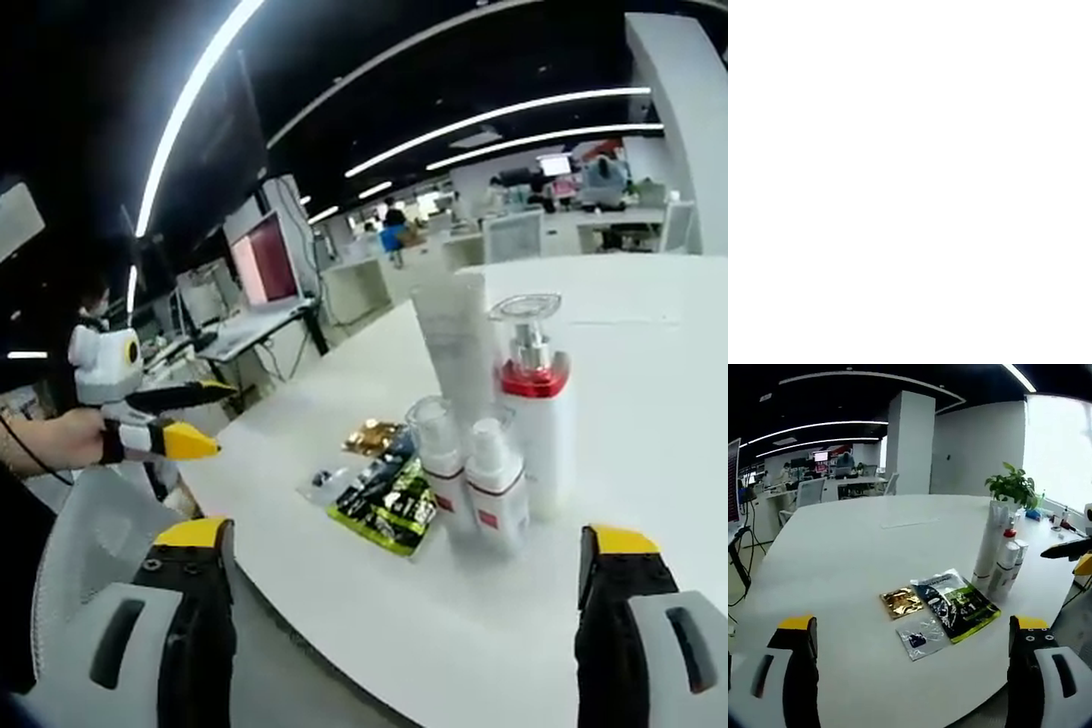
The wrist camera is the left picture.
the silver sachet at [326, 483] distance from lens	0.346 metres
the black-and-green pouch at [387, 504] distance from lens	0.281 metres
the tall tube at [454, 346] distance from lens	0.192 metres
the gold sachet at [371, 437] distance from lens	0.396 metres
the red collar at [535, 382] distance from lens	0.156 metres
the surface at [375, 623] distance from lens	0.174 metres
